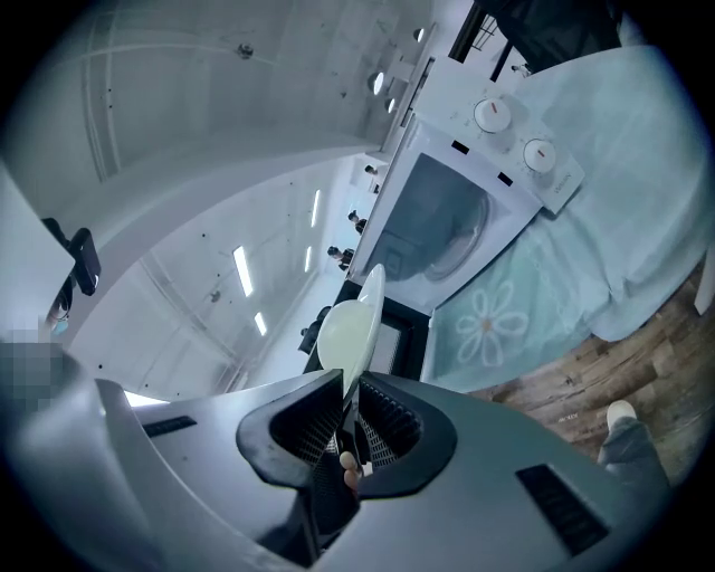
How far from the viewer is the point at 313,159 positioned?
1949 millimetres

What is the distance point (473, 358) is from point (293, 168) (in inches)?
89.83

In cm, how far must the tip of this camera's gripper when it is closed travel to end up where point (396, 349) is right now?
28.5

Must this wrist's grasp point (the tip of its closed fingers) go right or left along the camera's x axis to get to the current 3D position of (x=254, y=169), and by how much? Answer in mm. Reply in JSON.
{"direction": "left", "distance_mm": 906}

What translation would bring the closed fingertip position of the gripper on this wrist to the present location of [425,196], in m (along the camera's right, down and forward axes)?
(0.113, -0.195, 0.124)

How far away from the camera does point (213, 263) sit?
2.596m

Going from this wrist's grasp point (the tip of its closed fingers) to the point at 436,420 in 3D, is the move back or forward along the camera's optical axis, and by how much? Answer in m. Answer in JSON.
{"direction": "back", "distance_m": 0.054}

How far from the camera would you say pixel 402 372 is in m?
0.331

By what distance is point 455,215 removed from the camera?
0.234 meters

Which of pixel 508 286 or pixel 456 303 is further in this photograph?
pixel 456 303

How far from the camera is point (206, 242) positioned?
2313mm

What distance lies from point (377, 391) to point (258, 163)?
1880 mm

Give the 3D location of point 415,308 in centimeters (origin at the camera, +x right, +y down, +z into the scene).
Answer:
(14.7, 5.1, 40.4)

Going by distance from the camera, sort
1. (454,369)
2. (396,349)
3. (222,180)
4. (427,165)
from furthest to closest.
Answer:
(222,180) > (396,349) > (454,369) > (427,165)

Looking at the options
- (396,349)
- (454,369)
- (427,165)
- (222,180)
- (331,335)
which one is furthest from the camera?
(222,180)

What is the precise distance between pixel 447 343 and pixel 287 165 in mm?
2150

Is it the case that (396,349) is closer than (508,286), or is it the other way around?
(508,286)

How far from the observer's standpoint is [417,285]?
36.0 centimetres

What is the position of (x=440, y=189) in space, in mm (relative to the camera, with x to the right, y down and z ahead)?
(126, -147, 214)

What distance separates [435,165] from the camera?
19.1 centimetres

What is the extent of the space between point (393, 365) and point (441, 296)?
0.185 metres

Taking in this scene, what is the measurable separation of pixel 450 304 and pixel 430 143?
306 millimetres

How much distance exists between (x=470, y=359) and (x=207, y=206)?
163.4cm

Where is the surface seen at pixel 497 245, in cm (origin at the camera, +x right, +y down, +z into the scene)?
(23.9, -7.3, 23.1)

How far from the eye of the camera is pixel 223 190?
3.311 ft

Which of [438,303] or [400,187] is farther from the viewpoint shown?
[438,303]

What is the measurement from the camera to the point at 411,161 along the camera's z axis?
19.9cm
